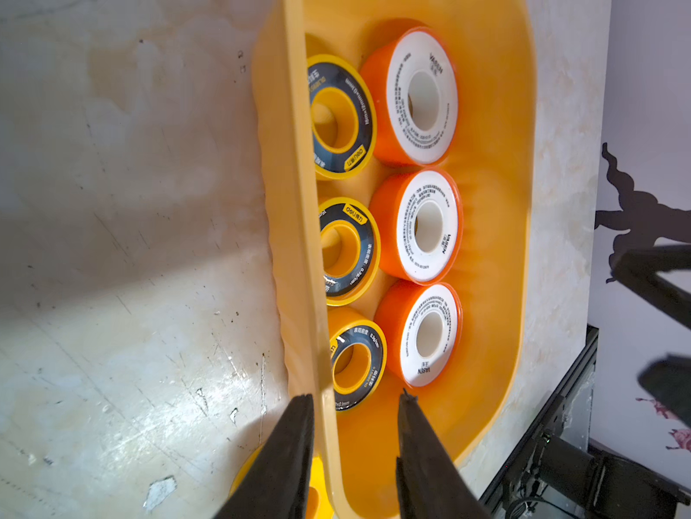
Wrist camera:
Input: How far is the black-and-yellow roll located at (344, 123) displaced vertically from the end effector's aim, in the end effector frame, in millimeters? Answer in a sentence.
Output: In the gripper's frame, the black-and-yellow roll located at (344, 123) sits relative to its pointing line, up or down, at 75 mm up.
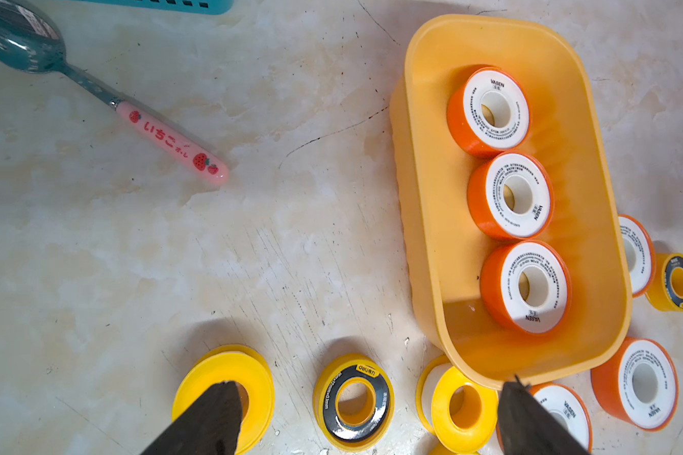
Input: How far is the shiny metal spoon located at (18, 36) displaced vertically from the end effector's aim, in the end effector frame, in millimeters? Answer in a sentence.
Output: In the gripper's frame, the shiny metal spoon sits relative to its pointing line, up or down, at 84 mm up.
